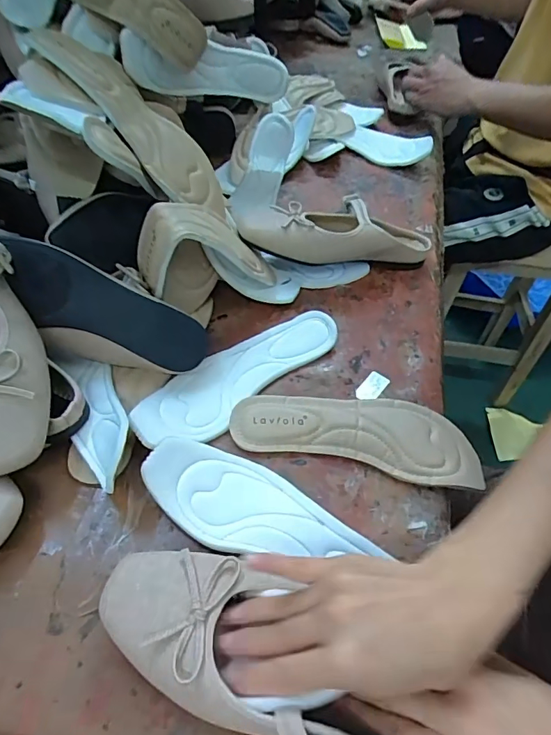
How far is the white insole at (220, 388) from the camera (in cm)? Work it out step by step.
Endpoints: (142, 444), (331, 317)
True span ≈ 22.1 cm
Apparent span = √((331 − 142)² + (444 − 317)²) = 228 px
Focal length ≈ 450 px
Distance from the camera = focal length × true span ÷ apparent span = 450 × 22.1 ÷ 228 = 43.6 cm
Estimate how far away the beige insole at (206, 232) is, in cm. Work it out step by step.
Endpoints: (139, 270), (272, 270)
True span ≈ 13.8 cm
Apparent span = 272 − 139 = 133 px
Distance from the camera = focal length × true span ÷ apparent span = 450 × 13.8 ÷ 133 = 46.7 cm
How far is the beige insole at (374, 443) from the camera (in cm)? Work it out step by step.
Endpoints: (230, 414), (481, 463)
True span ≈ 23.1 cm
Apparent span = √((481 − 230)² + (463 − 414)²) = 256 px
Distance from the camera = focal length × true span ÷ apparent span = 450 × 23.1 ÷ 256 = 40.6 cm
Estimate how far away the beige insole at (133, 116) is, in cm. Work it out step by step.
Endpoints: (55, 30), (225, 218)
True span ≈ 25.2 cm
Apparent span = √((225 − 55)² + (218 − 30)²) = 253 px
Distance from the camera = focal length × true span ÷ apparent span = 450 × 25.2 ÷ 253 = 44.8 cm
